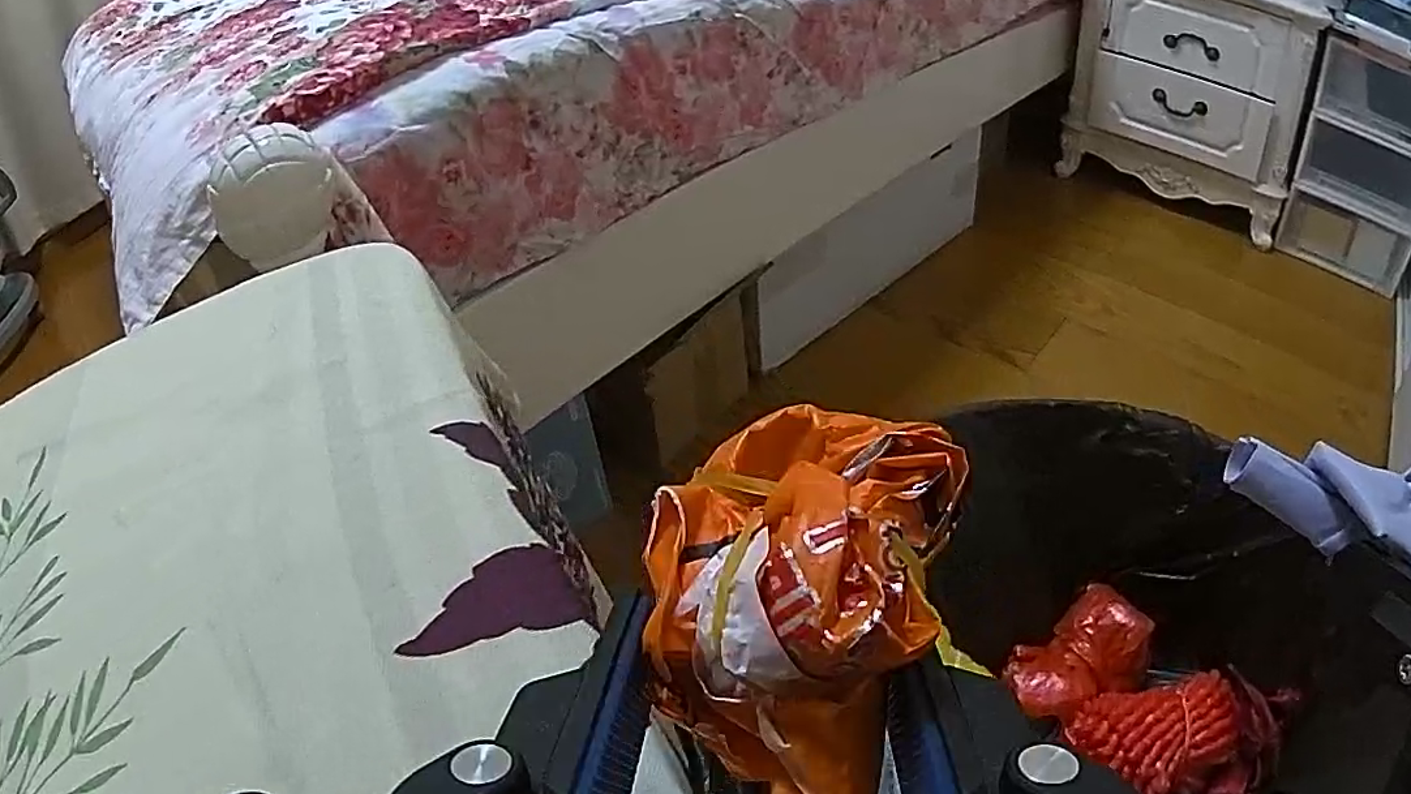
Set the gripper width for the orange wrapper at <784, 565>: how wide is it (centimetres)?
Roughly 3.2 centimetres.
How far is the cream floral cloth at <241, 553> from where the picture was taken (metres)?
0.190 metres or so.
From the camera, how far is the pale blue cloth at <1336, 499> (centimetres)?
That's 13.0 centimetres.
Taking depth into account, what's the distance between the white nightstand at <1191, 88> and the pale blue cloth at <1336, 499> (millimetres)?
It comes to 1637 millimetres.
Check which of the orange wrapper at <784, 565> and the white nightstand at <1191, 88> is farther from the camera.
The white nightstand lies farther out.
